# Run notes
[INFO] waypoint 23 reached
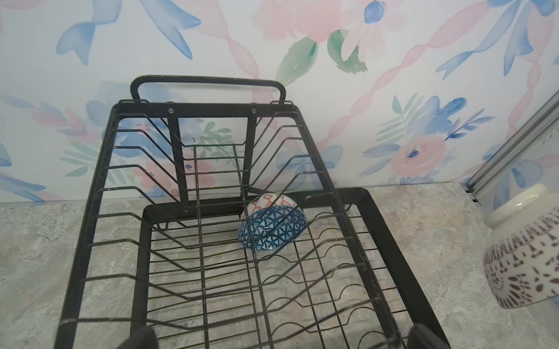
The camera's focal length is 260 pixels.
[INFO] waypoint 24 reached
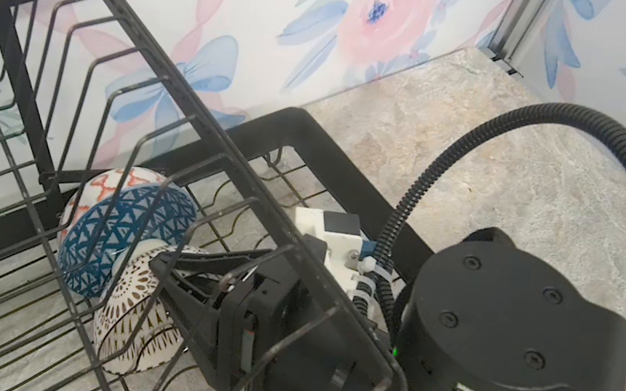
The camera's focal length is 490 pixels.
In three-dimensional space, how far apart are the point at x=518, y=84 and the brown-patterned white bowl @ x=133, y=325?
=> 23.0 in
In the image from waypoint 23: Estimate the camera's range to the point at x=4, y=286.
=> 14.3 in
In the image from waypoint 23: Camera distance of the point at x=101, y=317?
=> 14.1 in
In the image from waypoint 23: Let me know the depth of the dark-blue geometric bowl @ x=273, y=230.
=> 15.7 in
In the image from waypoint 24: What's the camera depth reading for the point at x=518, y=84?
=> 27.9 in
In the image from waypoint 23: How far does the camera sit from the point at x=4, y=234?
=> 16.1 in
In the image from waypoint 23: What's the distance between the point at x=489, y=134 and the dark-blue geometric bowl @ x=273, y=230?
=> 22.1 in
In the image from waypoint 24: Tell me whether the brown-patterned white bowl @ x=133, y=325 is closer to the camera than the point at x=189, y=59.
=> yes
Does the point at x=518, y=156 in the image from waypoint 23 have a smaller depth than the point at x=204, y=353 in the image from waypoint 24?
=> no
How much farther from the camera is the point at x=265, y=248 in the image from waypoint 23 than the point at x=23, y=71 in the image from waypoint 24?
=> 6.2 in
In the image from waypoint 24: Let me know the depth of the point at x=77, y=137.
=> 17.6 in
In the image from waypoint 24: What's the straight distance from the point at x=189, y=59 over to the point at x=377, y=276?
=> 12.4 in
